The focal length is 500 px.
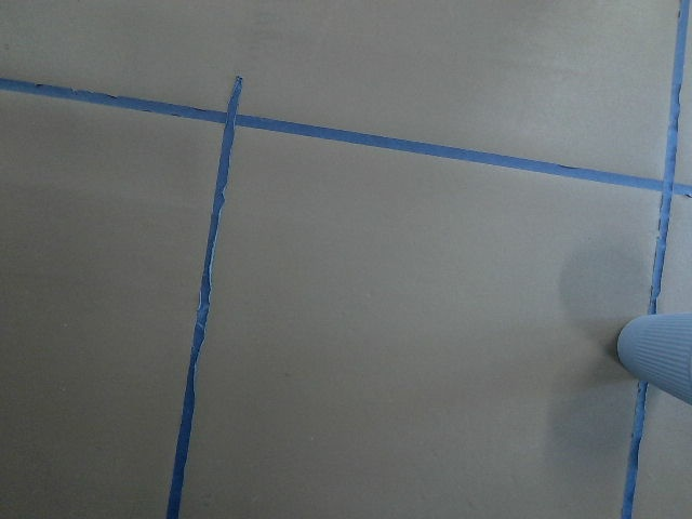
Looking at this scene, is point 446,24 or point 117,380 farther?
point 446,24

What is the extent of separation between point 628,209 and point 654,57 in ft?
0.474

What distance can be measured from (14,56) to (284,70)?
0.754 feet

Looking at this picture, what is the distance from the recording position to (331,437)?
43.6cm

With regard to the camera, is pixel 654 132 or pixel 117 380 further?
pixel 654 132

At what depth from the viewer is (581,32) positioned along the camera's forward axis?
0.461 metres

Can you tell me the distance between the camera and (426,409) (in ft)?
1.450

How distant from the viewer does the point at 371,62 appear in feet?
1.466

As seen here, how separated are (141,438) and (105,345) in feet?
0.276

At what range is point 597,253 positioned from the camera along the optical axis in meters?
0.456

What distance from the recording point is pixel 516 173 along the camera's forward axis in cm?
45.3

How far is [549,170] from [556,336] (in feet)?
0.493

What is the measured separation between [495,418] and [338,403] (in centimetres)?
14.0

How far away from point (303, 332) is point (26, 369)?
0.764ft

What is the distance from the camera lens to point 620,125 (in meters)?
0.461

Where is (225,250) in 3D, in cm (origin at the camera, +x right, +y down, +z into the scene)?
(-10.4, -1.0, 43.4)

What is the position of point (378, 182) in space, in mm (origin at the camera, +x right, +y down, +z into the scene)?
(29, -71, 444)

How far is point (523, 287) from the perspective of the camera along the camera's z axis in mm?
451

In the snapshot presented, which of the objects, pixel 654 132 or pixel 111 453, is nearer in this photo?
pixel 111 453

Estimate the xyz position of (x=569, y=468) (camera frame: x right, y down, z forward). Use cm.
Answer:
(19.9, 18.5, 44.9)

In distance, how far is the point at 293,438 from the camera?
0.433 m
